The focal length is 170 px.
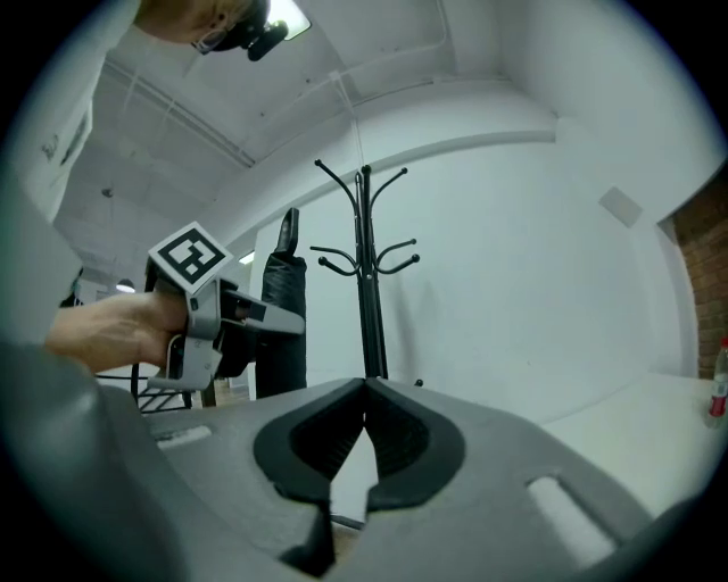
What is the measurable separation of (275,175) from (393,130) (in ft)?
4.185

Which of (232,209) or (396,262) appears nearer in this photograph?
(396,262)

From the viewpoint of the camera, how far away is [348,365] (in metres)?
0.749

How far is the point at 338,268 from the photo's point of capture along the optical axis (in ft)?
1.350

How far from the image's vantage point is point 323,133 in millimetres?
1384

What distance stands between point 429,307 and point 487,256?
1.096 ft

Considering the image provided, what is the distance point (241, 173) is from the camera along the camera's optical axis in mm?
2154

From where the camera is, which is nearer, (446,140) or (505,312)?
(505,312)

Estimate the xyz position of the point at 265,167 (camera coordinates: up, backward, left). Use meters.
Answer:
(1.542, -1.740, 1.269)

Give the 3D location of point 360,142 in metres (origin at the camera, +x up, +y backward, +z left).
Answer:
(1.136, -1.099, 0.040)

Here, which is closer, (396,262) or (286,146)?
(396,262)

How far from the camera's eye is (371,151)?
101.6 centimetres

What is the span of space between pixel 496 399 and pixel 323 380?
75.8cm

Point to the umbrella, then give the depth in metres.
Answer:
[282, 357], 0.200 metres

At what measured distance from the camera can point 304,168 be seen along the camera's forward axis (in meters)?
1.308

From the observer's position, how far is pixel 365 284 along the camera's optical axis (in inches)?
16.88

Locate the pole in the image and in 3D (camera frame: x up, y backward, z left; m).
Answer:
(366, 284), at (0.009, -0.429, -0.004)

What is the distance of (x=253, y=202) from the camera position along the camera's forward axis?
5.184 feet

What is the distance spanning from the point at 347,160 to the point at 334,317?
43.88 inches
